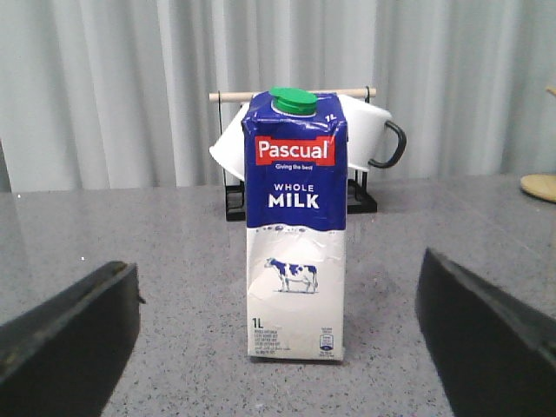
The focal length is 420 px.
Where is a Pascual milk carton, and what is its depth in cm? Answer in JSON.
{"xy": [294, 228], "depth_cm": 30.3}
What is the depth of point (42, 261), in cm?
51.0
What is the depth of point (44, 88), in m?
0.717
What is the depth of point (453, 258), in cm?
49.2
